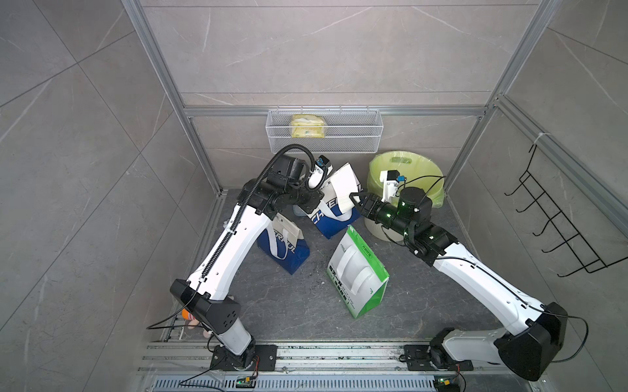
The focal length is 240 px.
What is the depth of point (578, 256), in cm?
62.0
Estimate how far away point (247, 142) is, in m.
1.056
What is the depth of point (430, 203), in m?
0.516
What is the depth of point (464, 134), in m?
1.033
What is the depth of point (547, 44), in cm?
72.2
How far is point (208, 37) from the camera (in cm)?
76.3
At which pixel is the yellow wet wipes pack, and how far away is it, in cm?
(303, 126), 88.8 cm
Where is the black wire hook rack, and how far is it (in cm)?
(574, 242), 65.1 cm
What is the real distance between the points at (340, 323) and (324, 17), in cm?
97.7
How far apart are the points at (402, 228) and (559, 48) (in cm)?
70.0
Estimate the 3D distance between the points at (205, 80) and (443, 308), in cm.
118.6
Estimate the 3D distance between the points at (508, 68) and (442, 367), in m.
0.990
